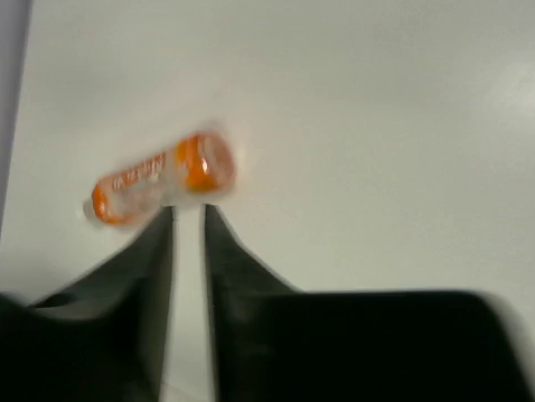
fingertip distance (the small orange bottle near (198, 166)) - 12 inches
